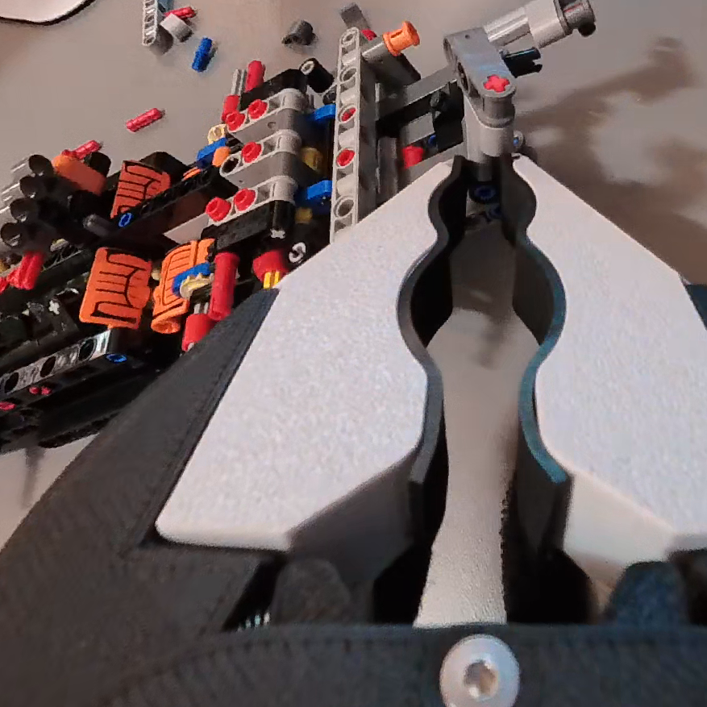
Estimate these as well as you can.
From where the picture was taken, the surface at <549, 590> is about sixteen centimetres away.
The distance between the lens and the surface at <419, 136> is seventeen centimetres.
The camera is separated from the surface at <83, 521> by eight centimetres.
